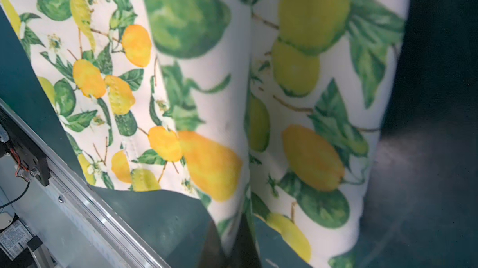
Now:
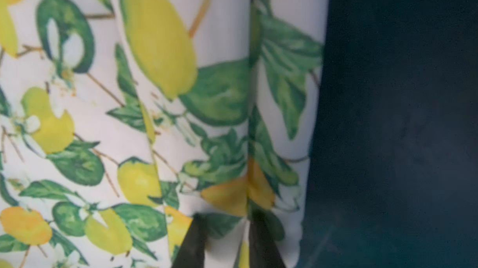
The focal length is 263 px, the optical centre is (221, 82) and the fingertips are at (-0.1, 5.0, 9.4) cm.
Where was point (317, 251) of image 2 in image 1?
[386, 237]
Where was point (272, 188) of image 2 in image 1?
[342, 161]
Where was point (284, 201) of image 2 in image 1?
[352, 173]
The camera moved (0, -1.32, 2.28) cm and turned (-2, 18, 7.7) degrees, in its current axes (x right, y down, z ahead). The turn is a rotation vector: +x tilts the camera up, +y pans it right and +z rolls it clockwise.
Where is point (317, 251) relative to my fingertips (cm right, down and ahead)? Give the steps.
In image 1: (386, 237)
Lens distortion: small
With the camera's turn undone = (386, 237) rotated by (2, -18, -7.7) degrees = (301, 190)
Disparity in y = 190 - 251 = -61 px
Pixels from centre = 190 - 82 = 108 px
Depth = (focal length * move down - pixels from centre * move ahead) / disparity = (263 * (-1.32) - 108 * 2.28) / (-61) = (-347.16 - 246.24) / (-61) = -593.4 / (-61) = 9.7 cm
Right of the camera: about 3.6 cm
Down from the camera: about 5.9 cm
Offset = (right, down, depth) - fingertips = (3.6, 5.9, 9.7) - (-0.1, 5.0, 9.4) = (3.7, 0.9, 0.3) cm
Would the fingertips close on that exact spot? maybe
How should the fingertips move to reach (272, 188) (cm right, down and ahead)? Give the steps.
In image 1: (342, 161)
Lens distortion: small
With the camera's turn undone = (342, 161) rotated by (2, -18, -7.7) degrees = (259, 134)
Disparity in y = 134 - 188 = -54 px
Pixels from centre = 134 - 82 = 52 px
Depth = (focal length * move down - pixels from centre * move ahead) / disparity = (263 * (-1.32) - 52 * 2.28) / (-54) = (-347.16 - 118.56) / (-54) = -465.72 / (-54) = 8.6 cm
Right of the camera: about 1.7 cm
Down from the camera: about 3.3 cm
Offset = (right, down, depth) - fingertips = (1.7, 3.3, 8.6) - (-0.1, 5.0, 9.4) = (1.8, -1.7, -0.8) cm
Would the fingertips close on that exact spot? no
